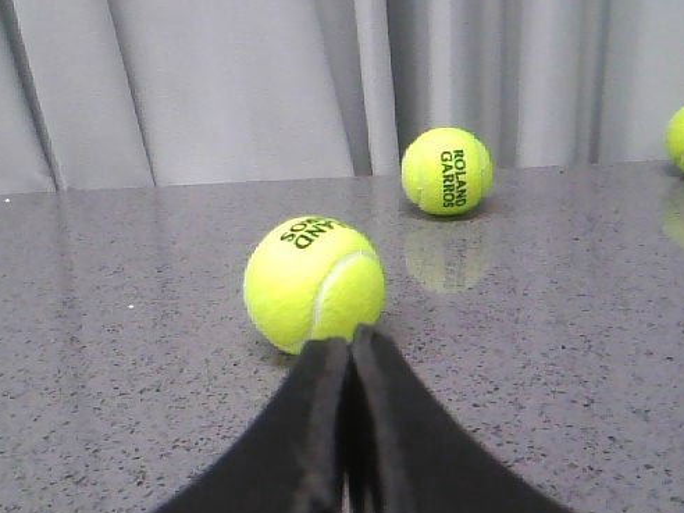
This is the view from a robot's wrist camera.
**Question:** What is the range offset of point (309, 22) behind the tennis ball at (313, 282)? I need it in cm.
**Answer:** 30.1 cm.

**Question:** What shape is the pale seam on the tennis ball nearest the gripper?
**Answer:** A curved line

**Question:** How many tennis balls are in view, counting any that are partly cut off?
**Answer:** There are three tennis balls in view.

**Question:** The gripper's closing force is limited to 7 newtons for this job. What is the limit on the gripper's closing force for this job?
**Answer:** The closing force is limited to 7 newtons.

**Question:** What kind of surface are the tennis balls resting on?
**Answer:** A shiny, speckled grey surface

